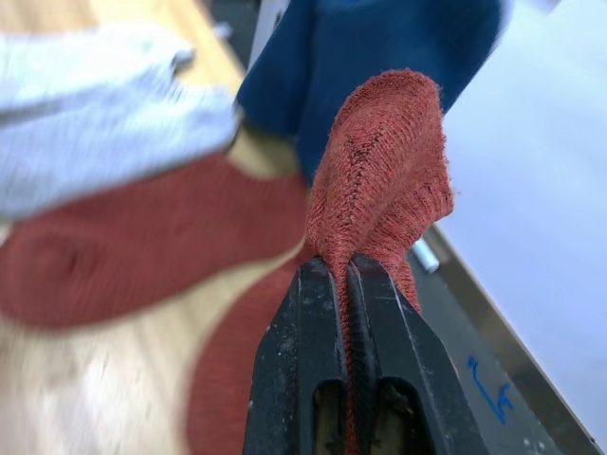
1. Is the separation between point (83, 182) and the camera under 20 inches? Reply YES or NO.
YES
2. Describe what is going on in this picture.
A black gripper is holding a piece of rust red knitted fabric above a light wooden surface. Another red sock and some pale grey fabric lie on the left, and dark blue fabric is near the top. On the right are a dark strip with a blue mark and a pale, smooth surface.
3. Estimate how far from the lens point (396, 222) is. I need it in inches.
Approximately 4.5 inches
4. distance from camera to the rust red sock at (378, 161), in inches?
Approximately 3.8 inches
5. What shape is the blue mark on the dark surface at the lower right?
A thin, curvy squiggle
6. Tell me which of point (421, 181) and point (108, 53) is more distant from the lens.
Point (108, 53)
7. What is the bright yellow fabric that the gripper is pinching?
The fabric in the gripper is rust red, not yellow, and it looks like a knitted sock.
